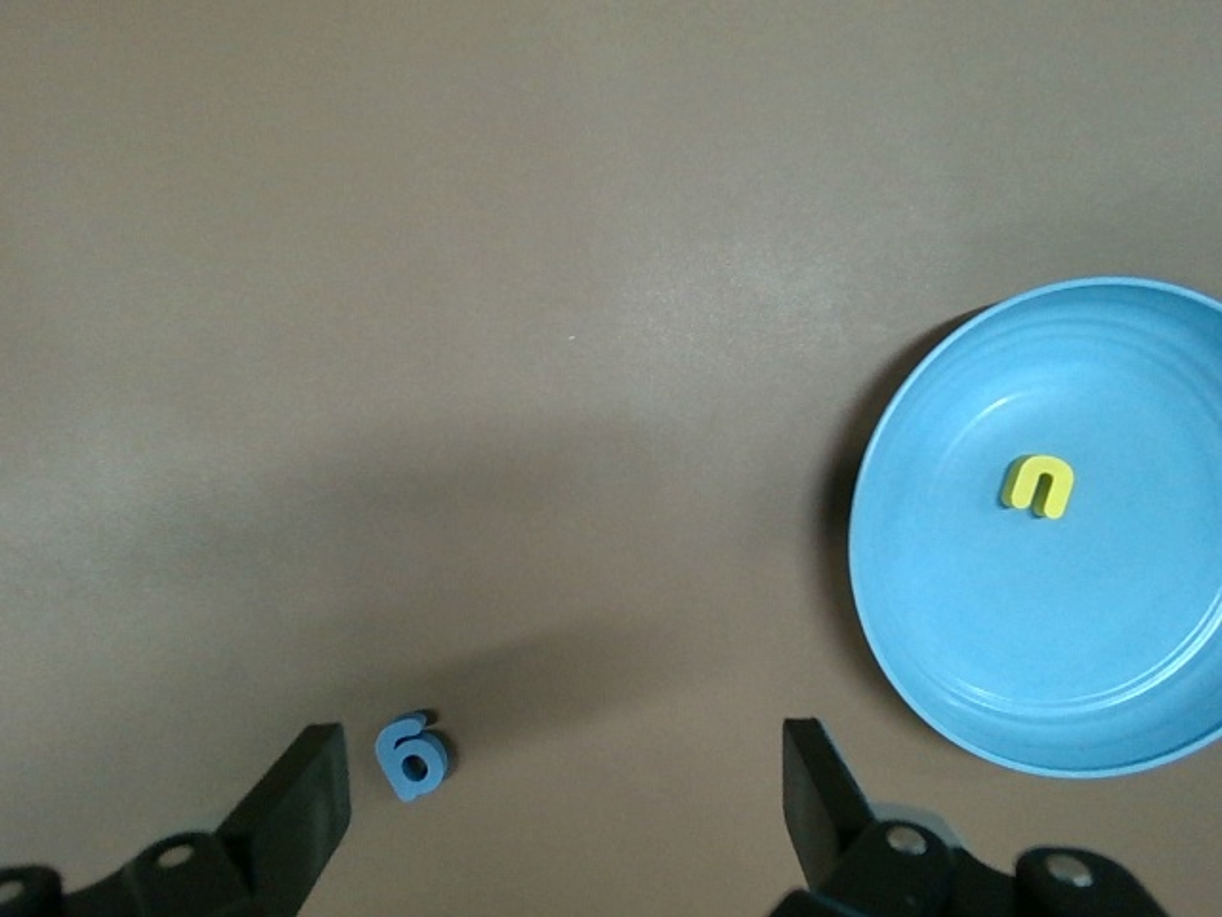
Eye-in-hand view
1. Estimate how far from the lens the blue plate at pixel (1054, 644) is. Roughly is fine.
Estimated at 31 centimeters.
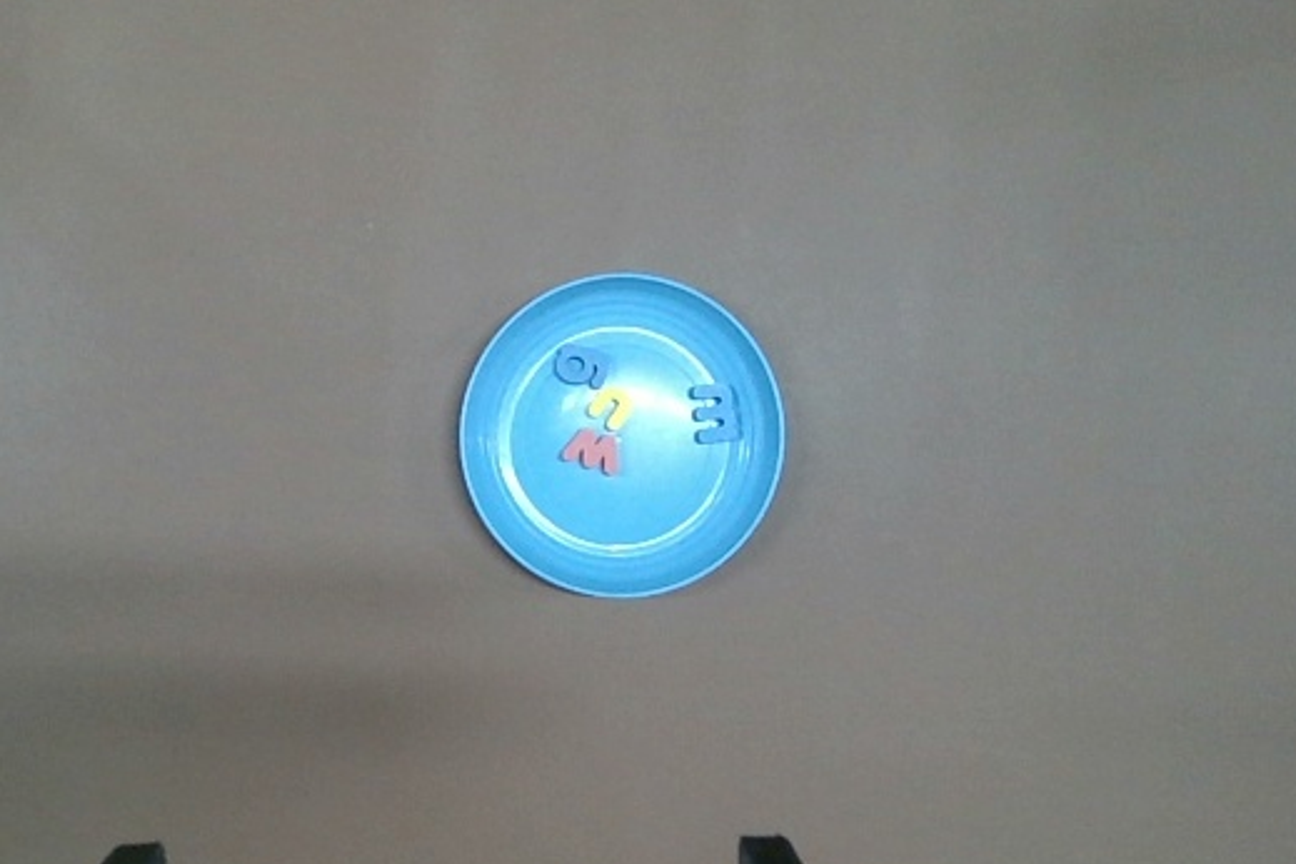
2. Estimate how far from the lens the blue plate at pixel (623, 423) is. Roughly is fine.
Estimated at 60 centimeters.
